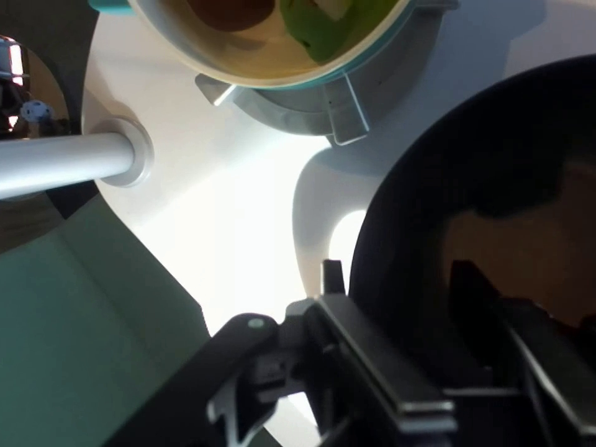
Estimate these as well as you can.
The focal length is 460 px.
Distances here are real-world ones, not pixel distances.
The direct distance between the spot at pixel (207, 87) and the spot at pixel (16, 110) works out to 1.182 m.
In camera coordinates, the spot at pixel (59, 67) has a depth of 1.507 m.
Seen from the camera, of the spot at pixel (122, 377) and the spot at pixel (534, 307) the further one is the spot at pixel (122, 377).
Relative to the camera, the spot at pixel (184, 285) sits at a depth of 0.295 m.
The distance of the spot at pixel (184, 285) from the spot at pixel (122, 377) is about 0.989 m.
